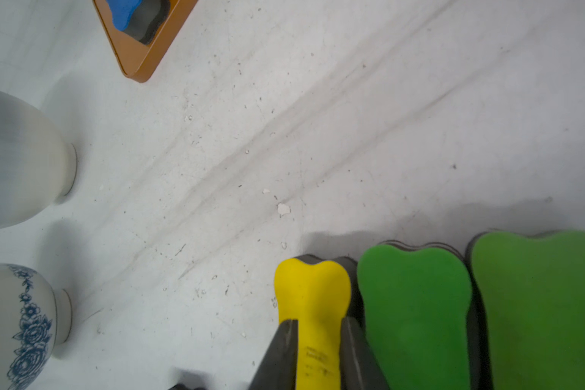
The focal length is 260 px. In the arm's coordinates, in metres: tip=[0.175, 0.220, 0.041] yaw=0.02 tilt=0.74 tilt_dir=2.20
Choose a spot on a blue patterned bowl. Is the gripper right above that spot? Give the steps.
Blue patterned bowl: pixel (18, 316)
Where the gripper would land: (320, 333)
Offset right in the picture ≈ -0.255 m
Offset up in the picture ≈ -0.032 m (as if seen from straight overhead; perspective puts the point's pixel above the landing spot)
Picture right, in the arm's axes = (cos(yaw), sin(yaw)) = (cos(0.02), sin(0.02)) = (1.000, 0.020)
Picture up, in the arm's axes = (-sin(yaw), cos(yaw)) = (-0.020, 1.000)
Move = offset right * picture right + offset up * picture up = -0.255 * (1.000, 0.020) + (-0.032) * (-0.020, 1.000) = (-0.254, -0.037) m
Goal = tip + move = (0.175, 0.220) + (-0.254, -0.037) = (-0.079, 0.183) m
Distance to move = sqrt((-0.254)^2 + (-0.037)^2) = 0.257 m
Lined up (within 0.02 m)? 0.257 >= 0.02, so no
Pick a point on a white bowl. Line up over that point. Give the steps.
White bowl: pixel (20, 161)
Where the gripper would land: (320, 333)
Offset right in the picture ≈ -0.267 m
Offset up in the picture ≈ 0.082 m
Picture right, in the arm's axes = (cos(yaw), sin(yaw)) = (cos(0.02), sin(0.02)) = (1.000, 0.020)
Picture up, in the arm's axes = (-sin(yaw), cos(yaw)) = (-0.020, 1.000)
Move = offset right * picture right + offset up * picture up = -0.267 * (1.000, 0.020) + 0.082 * (-0.020, 1.000) = (-0.269, 0.077) m
Goal = tip + move = (0.175, 0.220) + (-0.269, 0.077) = (-0.094, 0.297) m
Distance to move = sqrt((-0.269)^2 + 0.077^2) = 0.280 m
Already lined up (within 0.02 m)? 0.280 >= 0.02, so no
